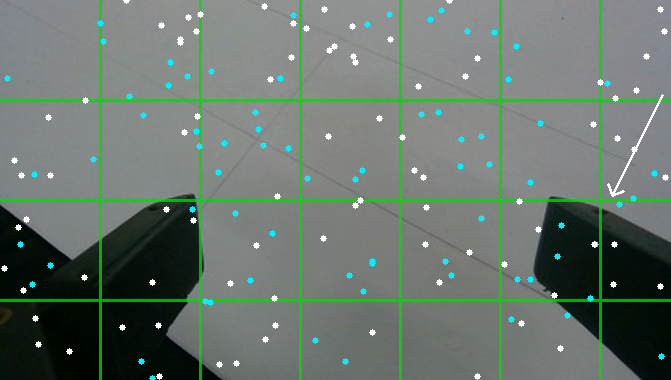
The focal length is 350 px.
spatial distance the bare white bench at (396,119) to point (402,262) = 9 centimeters.
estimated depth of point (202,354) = 16 centimeters.
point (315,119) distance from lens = 21 centimeters.
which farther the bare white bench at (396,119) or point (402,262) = The bare white bench at (396,119).
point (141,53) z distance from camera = 24 centimeters.
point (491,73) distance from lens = 22 centimeters.
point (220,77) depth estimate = 23 centimeters.
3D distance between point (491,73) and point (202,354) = 23 centimeters.
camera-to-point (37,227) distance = 19 centimeters.
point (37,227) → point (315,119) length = 17 centimeters.
